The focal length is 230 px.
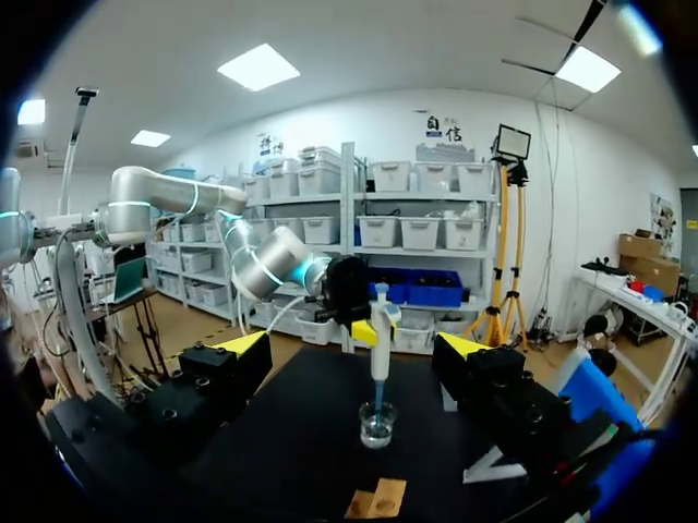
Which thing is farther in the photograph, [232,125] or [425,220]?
[232,125]

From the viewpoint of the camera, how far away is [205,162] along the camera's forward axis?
9.543ft

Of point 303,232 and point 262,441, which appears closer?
point 262,441

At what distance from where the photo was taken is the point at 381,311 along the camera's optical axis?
275mm

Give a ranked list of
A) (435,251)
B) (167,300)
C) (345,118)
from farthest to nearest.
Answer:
(167,300) → (345,118) → (435,251)

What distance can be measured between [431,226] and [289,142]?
1.954 metres

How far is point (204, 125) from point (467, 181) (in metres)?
3.450

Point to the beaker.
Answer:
(377, 425)

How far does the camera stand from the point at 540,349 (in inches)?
61.29

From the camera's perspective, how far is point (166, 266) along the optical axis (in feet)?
9.232

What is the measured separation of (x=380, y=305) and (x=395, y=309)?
0.023 meters

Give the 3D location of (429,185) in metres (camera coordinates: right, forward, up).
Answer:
(0.558, 1.593, 0.513)

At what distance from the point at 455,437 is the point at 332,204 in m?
2.218

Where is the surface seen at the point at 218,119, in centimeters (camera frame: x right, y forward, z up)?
(-187.6, 237.8, 188.2)

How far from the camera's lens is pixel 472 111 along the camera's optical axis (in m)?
1.801

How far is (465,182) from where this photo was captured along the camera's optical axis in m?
1.494

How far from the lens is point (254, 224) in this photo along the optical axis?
2143 mm

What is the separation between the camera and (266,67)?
1.445m
